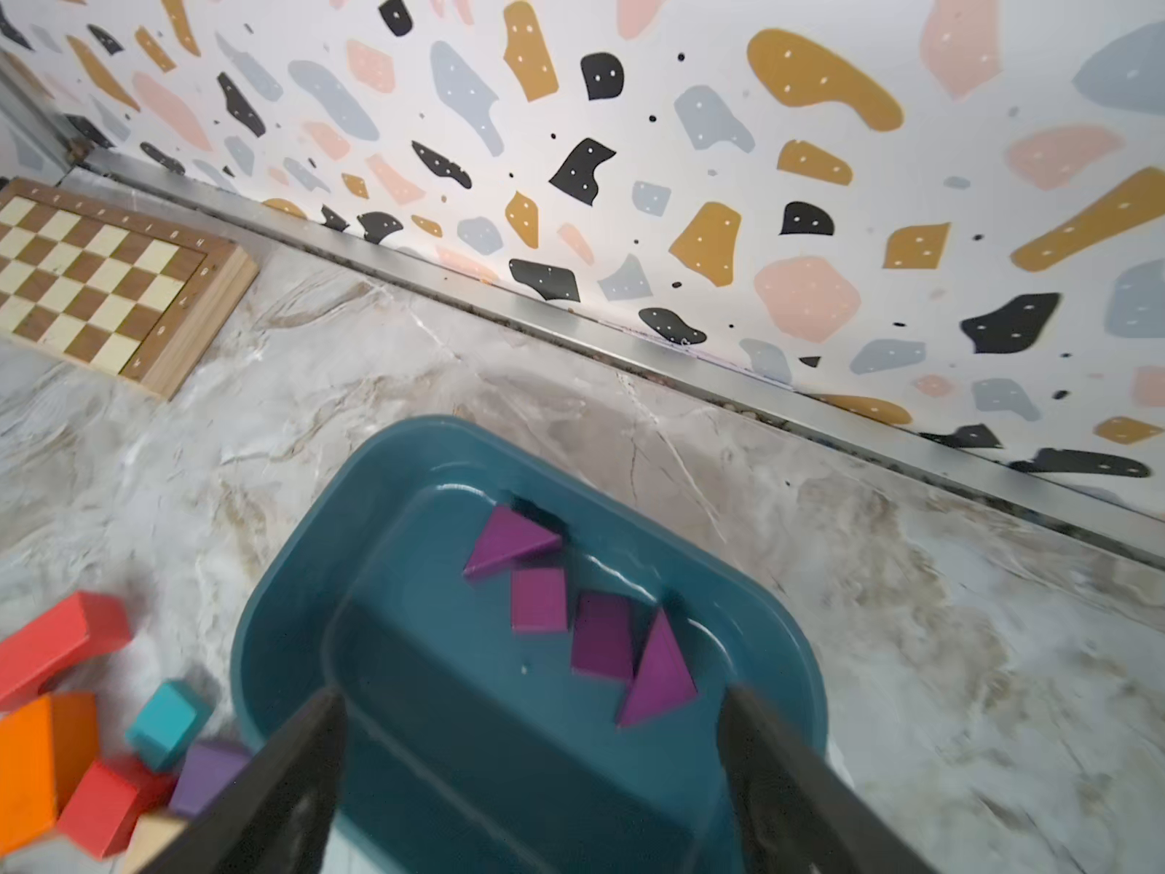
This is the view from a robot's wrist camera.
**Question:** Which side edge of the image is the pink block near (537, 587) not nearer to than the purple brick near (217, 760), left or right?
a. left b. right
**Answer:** a

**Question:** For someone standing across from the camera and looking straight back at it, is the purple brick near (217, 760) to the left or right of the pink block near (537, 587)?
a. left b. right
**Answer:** b

